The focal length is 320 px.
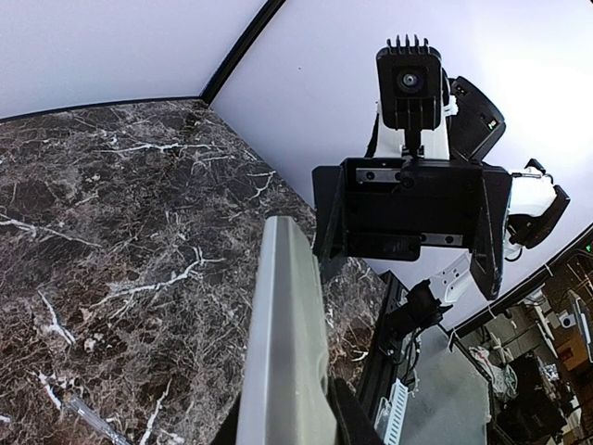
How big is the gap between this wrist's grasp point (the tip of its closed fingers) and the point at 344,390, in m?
0.019

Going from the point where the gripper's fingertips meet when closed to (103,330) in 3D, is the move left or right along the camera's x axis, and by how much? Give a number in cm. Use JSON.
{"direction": "left", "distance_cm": 20.7}

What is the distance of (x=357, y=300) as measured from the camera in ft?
2.157

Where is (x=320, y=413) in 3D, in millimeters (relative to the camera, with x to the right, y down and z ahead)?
(7, 44, 65)

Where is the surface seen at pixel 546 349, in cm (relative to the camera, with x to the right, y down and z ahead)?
(338.2, 165.8, 299.0)

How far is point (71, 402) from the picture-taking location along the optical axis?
21.6 centimetres

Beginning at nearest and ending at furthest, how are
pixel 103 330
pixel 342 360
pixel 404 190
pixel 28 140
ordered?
pixel 404 190 < pixel 103 330 < pixel 28 140 < pixel 342 360

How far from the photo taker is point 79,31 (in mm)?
373

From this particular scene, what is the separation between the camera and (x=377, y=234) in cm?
21.2

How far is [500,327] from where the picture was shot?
3531 millimetres

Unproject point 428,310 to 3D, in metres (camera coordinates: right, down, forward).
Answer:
(0.273, 0.169, 0.567)

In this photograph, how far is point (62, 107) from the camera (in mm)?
464

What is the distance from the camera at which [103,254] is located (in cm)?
35.5

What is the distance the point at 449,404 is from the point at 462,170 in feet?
2.292

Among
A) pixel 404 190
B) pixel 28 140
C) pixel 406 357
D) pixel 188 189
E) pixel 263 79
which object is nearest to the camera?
pixel 404 190

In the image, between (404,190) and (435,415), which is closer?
(404,190)

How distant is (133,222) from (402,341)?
1.932 ft

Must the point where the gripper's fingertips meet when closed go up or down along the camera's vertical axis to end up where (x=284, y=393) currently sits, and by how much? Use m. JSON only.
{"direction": "up", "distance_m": 0.018}

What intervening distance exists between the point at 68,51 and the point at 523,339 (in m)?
4.946

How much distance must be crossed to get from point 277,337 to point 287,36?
2.786ft

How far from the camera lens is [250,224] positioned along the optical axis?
0.595m

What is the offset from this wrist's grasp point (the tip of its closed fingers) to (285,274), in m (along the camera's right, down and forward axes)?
(-0.003, -0.037, 0.011)

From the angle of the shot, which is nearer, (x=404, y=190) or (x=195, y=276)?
(x=404, y=190)

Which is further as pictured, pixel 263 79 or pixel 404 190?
pixel 263 79

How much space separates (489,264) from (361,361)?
47.0cm

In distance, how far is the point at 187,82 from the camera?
0.758 m

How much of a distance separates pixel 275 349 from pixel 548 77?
0.851m
